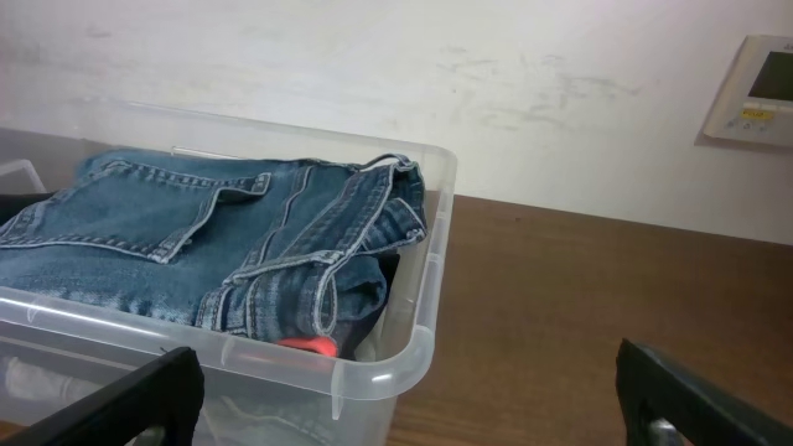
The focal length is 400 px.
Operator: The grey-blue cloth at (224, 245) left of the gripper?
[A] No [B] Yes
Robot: [B] Yes
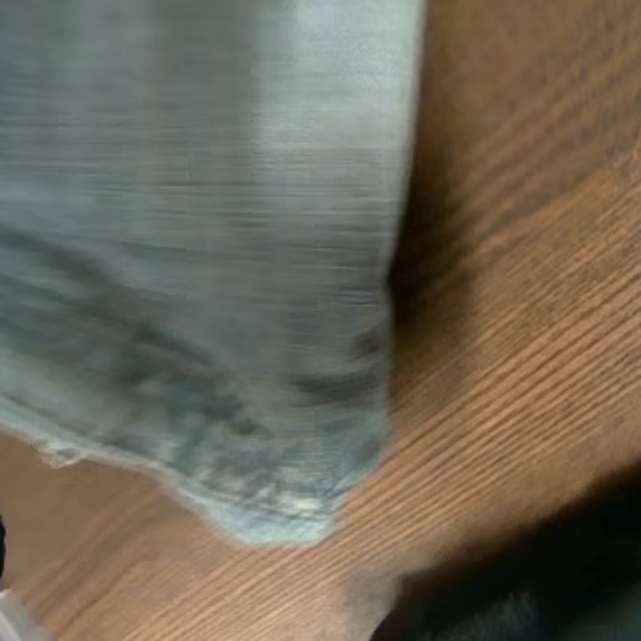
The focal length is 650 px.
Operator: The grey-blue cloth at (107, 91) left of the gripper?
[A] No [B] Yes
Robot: [B] Yes
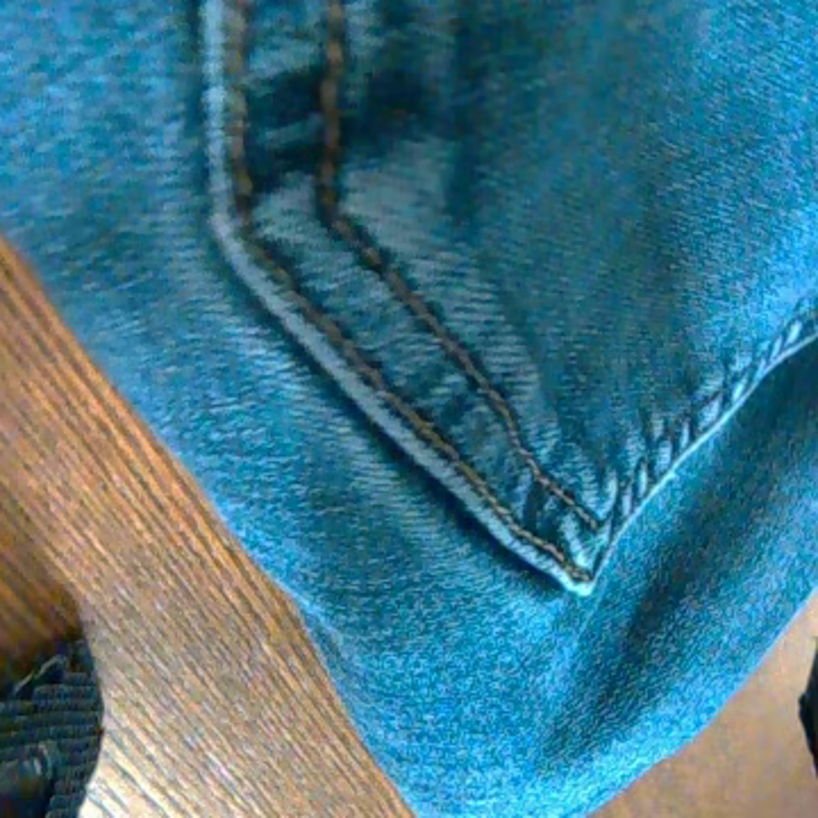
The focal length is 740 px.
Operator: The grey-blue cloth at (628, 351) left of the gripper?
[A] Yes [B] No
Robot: [B] No
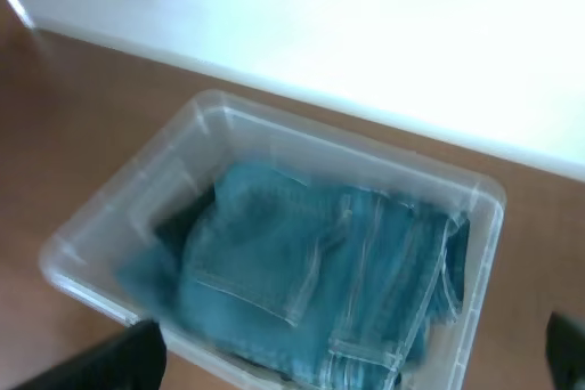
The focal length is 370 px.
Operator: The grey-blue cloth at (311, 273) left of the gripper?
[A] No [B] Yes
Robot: [B] Yes
